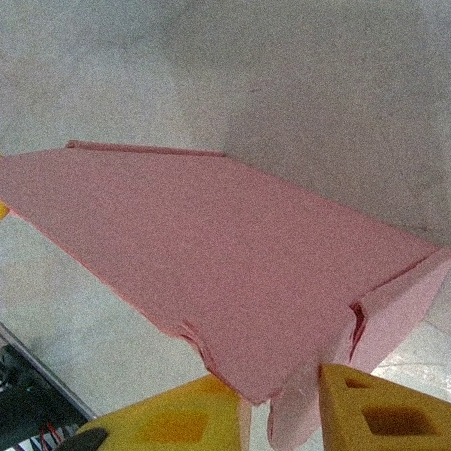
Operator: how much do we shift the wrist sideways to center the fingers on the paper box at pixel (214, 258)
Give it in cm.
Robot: left: 2.0 cm
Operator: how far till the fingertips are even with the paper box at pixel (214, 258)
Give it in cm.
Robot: 3.2 cm
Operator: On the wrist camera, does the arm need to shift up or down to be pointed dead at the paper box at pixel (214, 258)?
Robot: up
